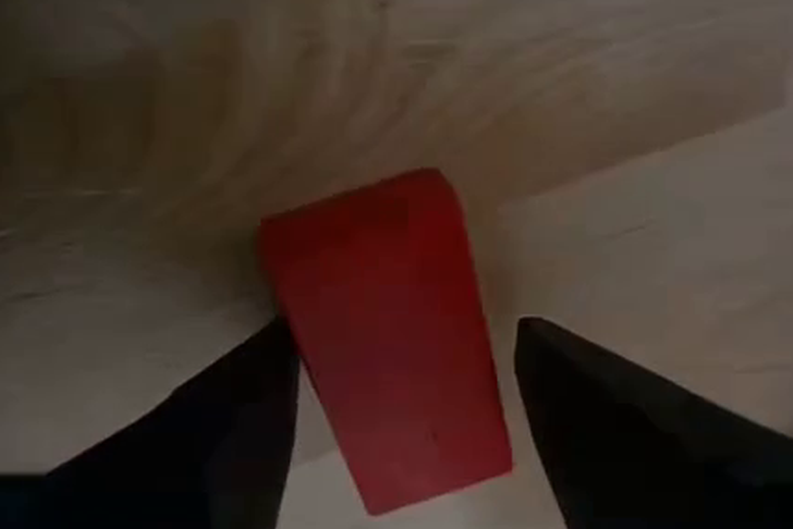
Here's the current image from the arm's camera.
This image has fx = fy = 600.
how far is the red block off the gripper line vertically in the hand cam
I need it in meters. Offset is 0.010m up.
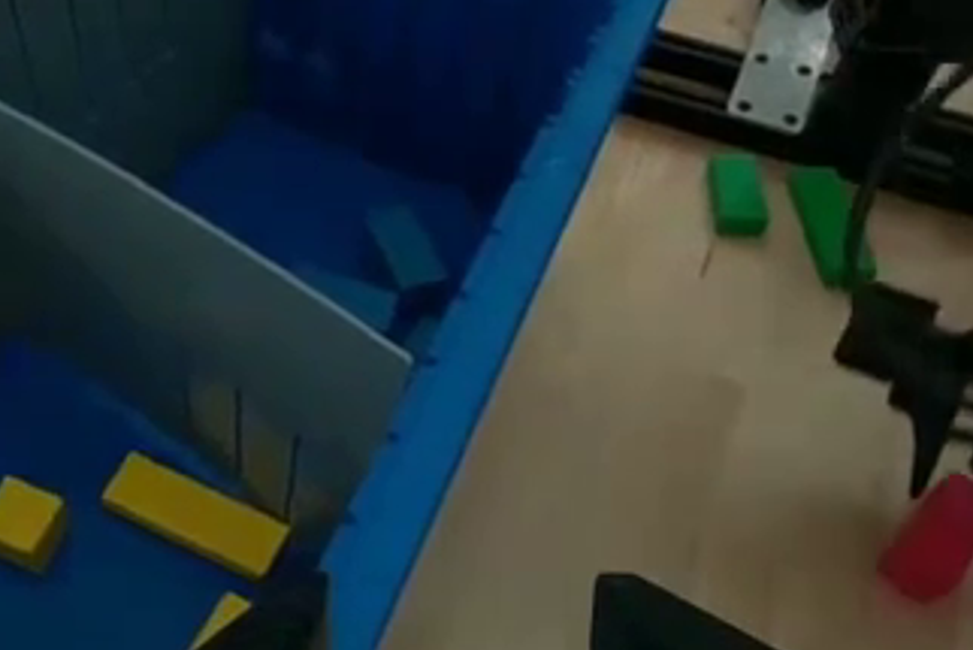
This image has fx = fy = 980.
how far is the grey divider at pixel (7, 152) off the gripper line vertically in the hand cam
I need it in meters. Offset is 0.034m up.
